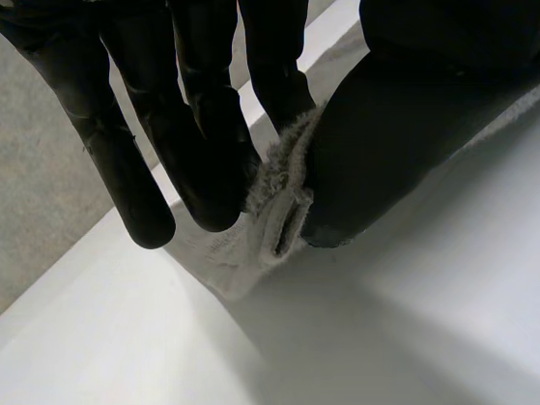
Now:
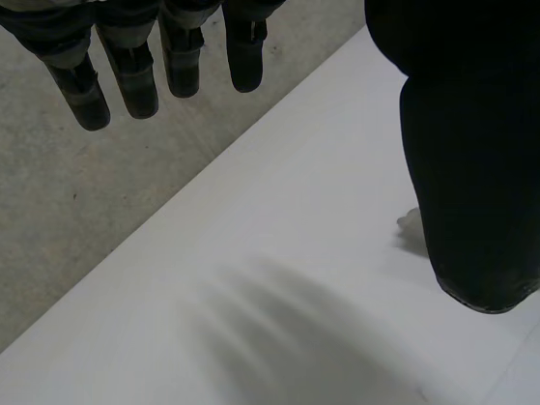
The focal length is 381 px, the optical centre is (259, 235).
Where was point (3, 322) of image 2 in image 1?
[26, 263]
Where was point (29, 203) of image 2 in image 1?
[43, 156]
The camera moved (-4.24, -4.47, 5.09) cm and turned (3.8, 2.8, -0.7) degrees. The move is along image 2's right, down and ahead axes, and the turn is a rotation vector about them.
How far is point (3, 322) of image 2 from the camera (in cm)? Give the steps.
In image 1: (26, 263)
Lens distortion: small
With the camera's turn undone = (26, 263) rotated by (-3.8, -2.8, 0.7) degrees = (-3, 287)
Disparity in y = 287 − 322 = -35 px
Pixels from centre = 287 − 235 = 52 px
Depth = (focal length × move down − pixels from centre × move ahead) ÷ disparity = (381 × (-4.47) − 52 × 5.09) ÷ (-35) = (-1703.07 − 264.68) ÷ (-35) = -1967.75 ÷ (-35) = 56.2 cm
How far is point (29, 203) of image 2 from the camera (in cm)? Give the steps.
In image 1: (43, 156)
Lens distortion: small
With the camera's turn undone = (43, 156) rotated by (-3.8, -2.8, 0.7) degrees = (21, 177)
Disparity in y = 177 − 203 = -26 px
Pixels from centre = 177 − 235 = -58 px
Depth = (focal length × move down − pixels from centre × move ahead) ÷ disparity = (381 × (-4.47) − (-58) × 5.09) ÷ (-26) = (-1703.07 − (-295.22)) ÷ (-26) = -1407.85 ÷ (-26) = 54.1 cm
